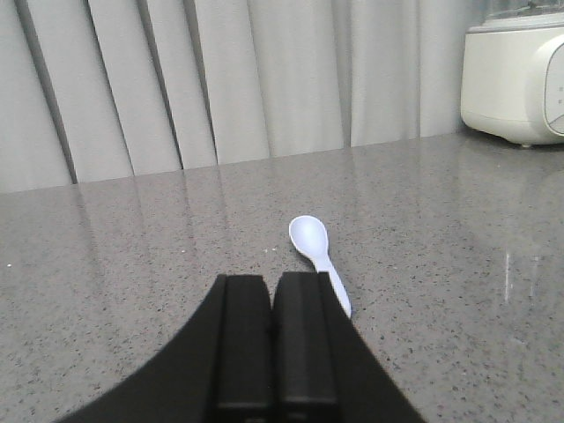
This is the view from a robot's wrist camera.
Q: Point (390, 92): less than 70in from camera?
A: Yes
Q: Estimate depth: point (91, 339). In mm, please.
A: 330mm or so.
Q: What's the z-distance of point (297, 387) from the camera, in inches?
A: Looks like 2.8in.
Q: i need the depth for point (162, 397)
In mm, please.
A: The camera is 66mm from point (162, 397).
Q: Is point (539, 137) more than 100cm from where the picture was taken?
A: No
